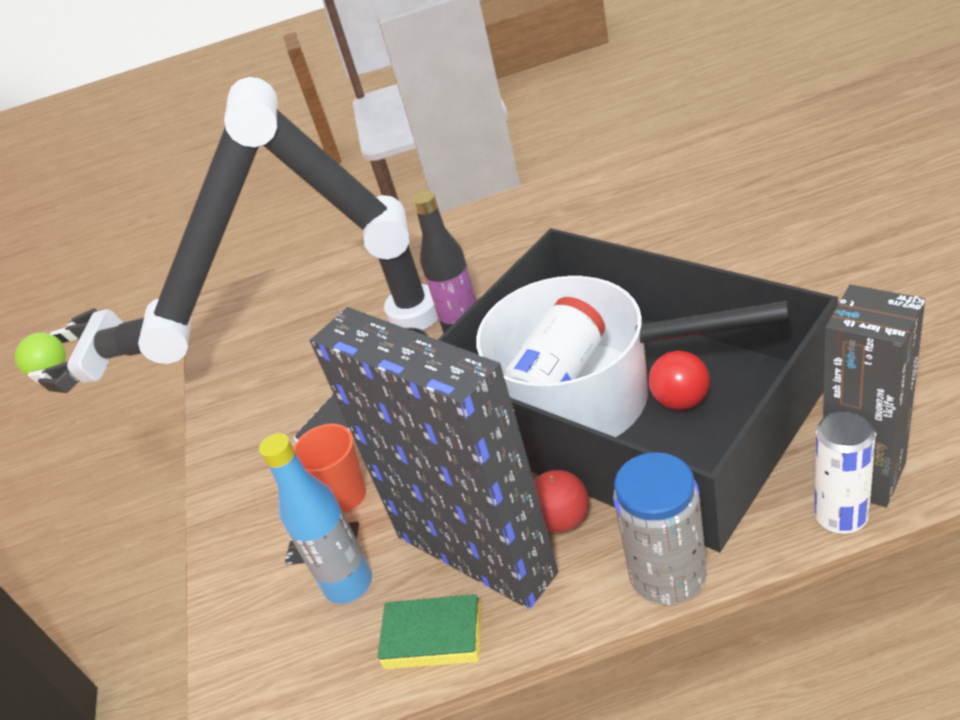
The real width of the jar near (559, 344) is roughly 74 mm.
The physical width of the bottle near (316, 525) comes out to 57 mm.
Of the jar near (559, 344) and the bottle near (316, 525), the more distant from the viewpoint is the jar.
